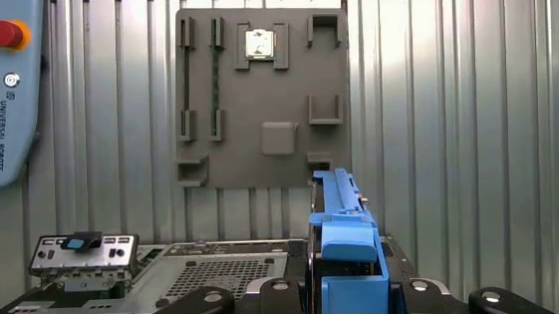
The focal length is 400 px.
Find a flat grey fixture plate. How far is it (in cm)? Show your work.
Pixel: (263, 96)
Edge pixels: (263, 9), (263, 187)
Size in pixels = 187 − 9 = 178 px
Real size ≈ 21.7 cm
Depth = focal length × real size ÷ size in pixels = 400 × 21.7 ÷ 178 = 48.8 cm
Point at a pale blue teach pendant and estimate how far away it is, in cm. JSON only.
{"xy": [11, 62], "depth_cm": 44.3}
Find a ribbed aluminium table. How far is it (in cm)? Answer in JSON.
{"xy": [498, 111], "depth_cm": 49.8}
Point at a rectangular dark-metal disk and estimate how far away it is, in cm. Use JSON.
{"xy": [316, 266], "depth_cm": 12.7}
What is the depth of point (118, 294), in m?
0.347
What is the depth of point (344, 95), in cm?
48.3
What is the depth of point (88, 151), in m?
0.483
